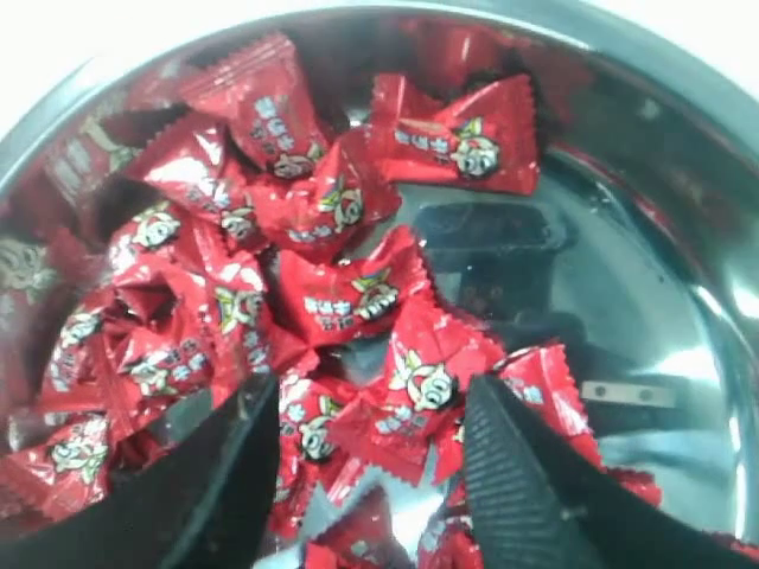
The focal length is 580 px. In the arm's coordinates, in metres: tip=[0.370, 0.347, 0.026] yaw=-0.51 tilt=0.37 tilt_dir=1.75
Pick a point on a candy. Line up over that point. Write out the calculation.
Candy: pixel (421, 384)
Going straight down, the gripper lands at: (394, 387)
Offset right in the picture ~ 0.007 m
Offset up in the picture ~ 0.000 m
Picture right, in the arm's axes = (cos(yaw), sin(yaw)) = (cos(-0.51), sin(-0.51)) = (0.873, -0.488)
Picture up, in the arm's axes = (-sin(yaw), cos(yaw)) = (0.488, 0.873)
Move = offset right * picture right + offset up * picture up = 0.007 * (0.873, -0.488) + 0.000 * (0.488, 0.873) = (0.006, -0.003) m
Target = tip + move = (0.370, 0.347) + (0.006, -0.003) = (0.376, 0.344) m
Distance to move = sqrt(0.006**2 + (-0.003)**2) = 0.007 m
Lined up before the move (within 0.02 m)? 0.007 < 0.02, so yes
